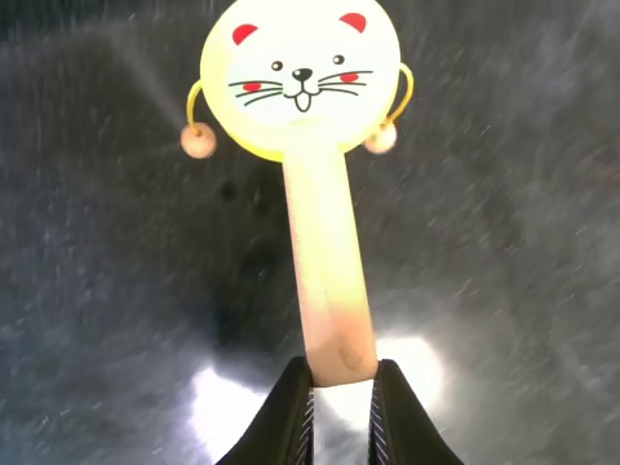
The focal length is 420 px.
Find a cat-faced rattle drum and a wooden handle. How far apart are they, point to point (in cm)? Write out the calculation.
Cat-faced rattle drum: pixel (288, 45), depth ≈ 9.8 cm
Wooden handle: pixel (337, 328), depth ≈ 9.1 cm
Offset in the image plane ≈ 6.5 cm
Depth offset = 9.8 - 9.1 = 0.7 cm
Straight-line distance = sqrt(offset in the image plane^2 + depth offset^2) = sqrt(6.5^2 + 0.7^2) = 6.5 cm
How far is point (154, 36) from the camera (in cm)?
20.2
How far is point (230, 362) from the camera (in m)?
0.195
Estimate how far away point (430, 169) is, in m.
0.221
